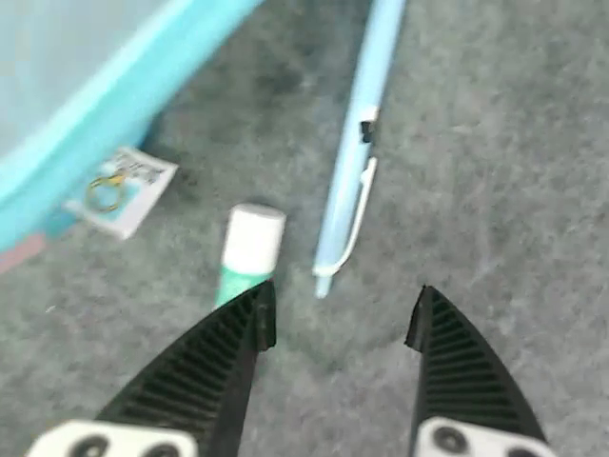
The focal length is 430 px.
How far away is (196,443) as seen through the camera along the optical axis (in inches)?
2.98

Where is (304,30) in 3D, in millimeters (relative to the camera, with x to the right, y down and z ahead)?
(-3, -72, 157)

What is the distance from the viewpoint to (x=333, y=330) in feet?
0.62

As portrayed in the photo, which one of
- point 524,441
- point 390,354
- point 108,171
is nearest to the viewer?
point 524,441

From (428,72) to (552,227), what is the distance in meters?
0.09

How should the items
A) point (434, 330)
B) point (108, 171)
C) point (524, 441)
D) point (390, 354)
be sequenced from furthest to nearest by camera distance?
point (390, 354) > point (108, 171) > point (434, 330) > point (524, 441)

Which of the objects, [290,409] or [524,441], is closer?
[524,441]

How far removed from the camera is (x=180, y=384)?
90 mm

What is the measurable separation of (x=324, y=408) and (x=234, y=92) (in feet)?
0.47

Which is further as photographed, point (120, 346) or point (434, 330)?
point (120, 346)

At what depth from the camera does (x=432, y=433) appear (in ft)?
0.24

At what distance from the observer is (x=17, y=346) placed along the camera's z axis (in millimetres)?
176

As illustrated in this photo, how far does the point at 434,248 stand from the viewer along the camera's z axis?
18.3cm

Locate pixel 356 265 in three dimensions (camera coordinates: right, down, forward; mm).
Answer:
(19, 15, 182)

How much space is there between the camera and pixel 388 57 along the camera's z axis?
16.0 centimetres

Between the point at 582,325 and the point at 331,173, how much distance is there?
139mm

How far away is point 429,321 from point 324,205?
0.239ft

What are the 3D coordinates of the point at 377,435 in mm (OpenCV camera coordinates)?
(31, 98, 204)

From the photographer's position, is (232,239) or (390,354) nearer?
(232,239)

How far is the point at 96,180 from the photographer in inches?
6.05

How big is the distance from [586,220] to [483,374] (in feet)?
0.43

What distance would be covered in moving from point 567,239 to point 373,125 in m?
0.10

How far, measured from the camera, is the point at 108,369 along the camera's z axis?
18.3 cm
